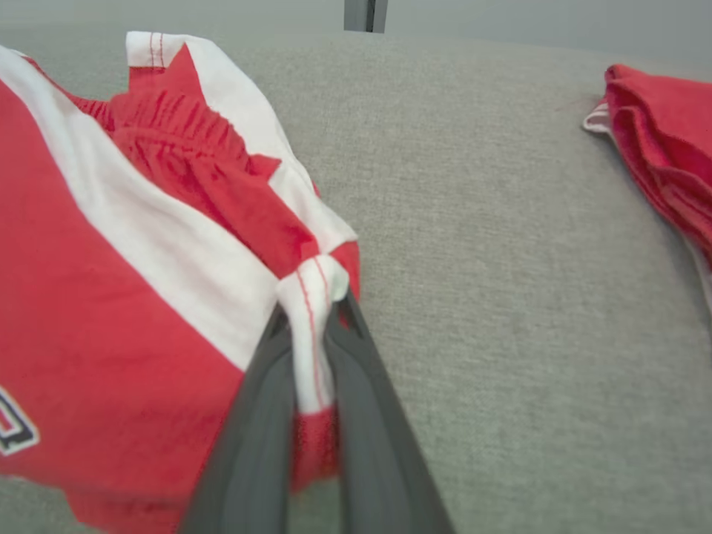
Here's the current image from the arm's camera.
What's the z-distance of the point at column 564, row 337 from the camera? Round it.
5 in
What distance separates the point at column 314, row 156 from the camera? Round it.
7 in
What depth would a depth sensor at the camera report for the point at column 240, row 182? Round it.
5 in
For this image, determine the depth of the point at column 404, row 239. Round it.
6 in
How far away from the viewer does the point at column 510, row 271 sit? Round it.
6 in
Could you check if the point at column 530, row 463 is closer to the camera than 9.3 in?
Yes
